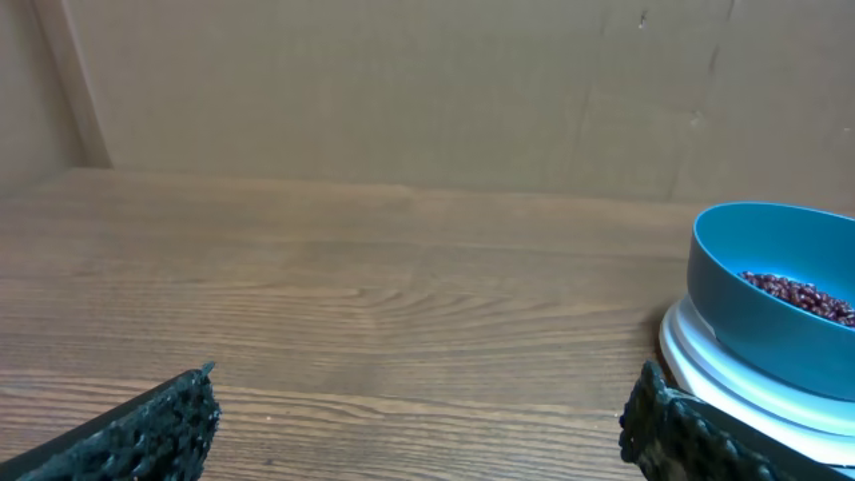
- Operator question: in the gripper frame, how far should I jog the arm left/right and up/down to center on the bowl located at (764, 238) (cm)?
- The gripper should go 28.0 centimetres right and 8.3 centimetres down.
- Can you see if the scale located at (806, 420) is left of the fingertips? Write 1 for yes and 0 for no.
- 0
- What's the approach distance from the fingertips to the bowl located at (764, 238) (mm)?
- Estimated 254 millimetres.
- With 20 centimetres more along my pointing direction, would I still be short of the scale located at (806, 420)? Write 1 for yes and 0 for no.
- 0
